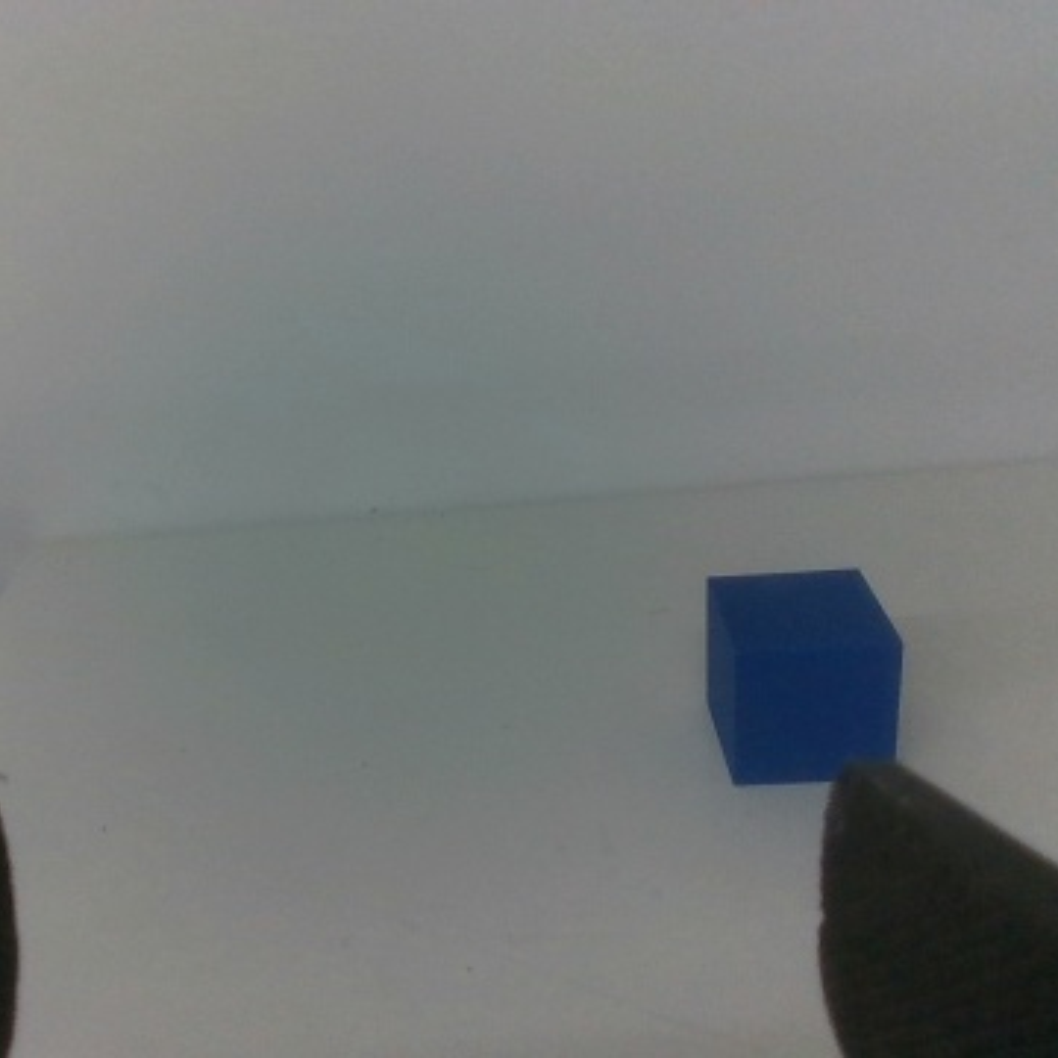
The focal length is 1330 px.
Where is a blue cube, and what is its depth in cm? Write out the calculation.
Location: (806, 674)
Endpoints: (805, 571), (805, 783)
Size in the image = 783 − 571 = 212 px
Real size ≈ 6.8 cm
Distance = focal length × real size / size in the image = 1330 × 6.8 / 212 = 42.7 cm
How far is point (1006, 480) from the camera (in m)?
0.607
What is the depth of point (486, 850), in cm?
40.9
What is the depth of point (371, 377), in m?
0.614
